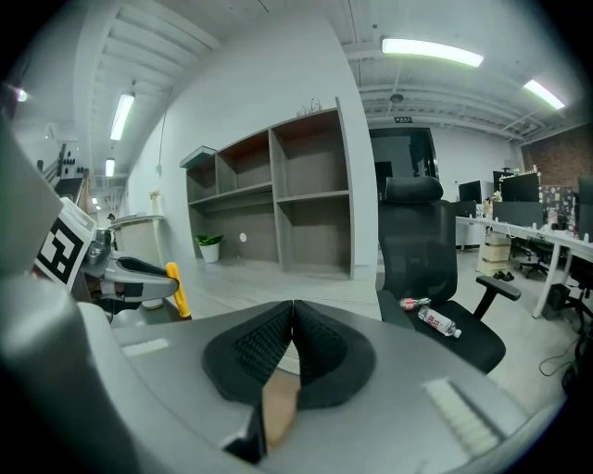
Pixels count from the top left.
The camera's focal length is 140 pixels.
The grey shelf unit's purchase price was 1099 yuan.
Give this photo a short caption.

Robot gripper in an office

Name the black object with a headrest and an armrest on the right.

It is an office chair.

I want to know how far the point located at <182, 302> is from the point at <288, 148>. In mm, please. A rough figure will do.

627 millimetres.

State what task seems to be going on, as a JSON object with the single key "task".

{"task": "holding a brown and black object in the gripper at a desk"}

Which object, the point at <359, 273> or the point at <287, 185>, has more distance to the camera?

The point at <287, 185>.

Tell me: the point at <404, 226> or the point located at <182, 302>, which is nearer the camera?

The point located at <182, 302>.

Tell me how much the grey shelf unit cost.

The grey shelf unit cost 1099 yuan.

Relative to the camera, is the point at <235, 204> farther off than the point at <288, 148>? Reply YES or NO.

YES.

